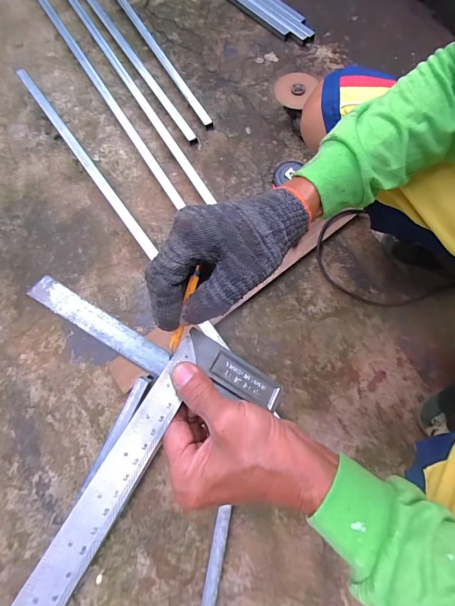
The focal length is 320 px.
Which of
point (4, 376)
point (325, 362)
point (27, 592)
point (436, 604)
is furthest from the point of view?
point (4, 376)

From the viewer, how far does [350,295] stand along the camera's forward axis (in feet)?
1.93

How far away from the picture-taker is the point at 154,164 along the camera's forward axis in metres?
0.67

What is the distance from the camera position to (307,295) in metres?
0.60

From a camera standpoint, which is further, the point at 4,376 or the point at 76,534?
the point at 4,376

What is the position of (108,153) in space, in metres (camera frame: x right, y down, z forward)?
(-0.252, -0.336, 0.699)

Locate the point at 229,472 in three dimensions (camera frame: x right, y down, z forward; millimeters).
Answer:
(6, 106, 234)

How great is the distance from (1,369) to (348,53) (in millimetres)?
1005

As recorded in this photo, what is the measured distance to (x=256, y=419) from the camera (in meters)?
0.24

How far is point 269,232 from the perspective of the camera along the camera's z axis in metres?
0.24

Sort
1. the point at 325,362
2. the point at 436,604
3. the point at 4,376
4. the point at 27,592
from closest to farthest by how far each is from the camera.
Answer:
the point at 436,604, the point at 27,592, the point at 325,362, the point at 4,376

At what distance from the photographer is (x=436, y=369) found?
560mm

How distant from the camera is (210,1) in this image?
2.434 feet

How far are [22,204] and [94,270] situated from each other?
0.22 meters

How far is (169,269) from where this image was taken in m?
0.23

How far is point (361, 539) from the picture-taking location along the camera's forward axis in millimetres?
216

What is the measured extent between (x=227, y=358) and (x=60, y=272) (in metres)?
0.49

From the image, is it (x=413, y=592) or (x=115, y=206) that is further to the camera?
(x=115, y=206)

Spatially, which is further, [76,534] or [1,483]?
[1,483]

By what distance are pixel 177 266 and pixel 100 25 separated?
904 millimetres

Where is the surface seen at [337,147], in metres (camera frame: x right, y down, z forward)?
(0.097, -0.136, 0.247)

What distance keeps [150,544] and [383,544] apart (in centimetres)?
46.6

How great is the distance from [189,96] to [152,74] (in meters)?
0.12
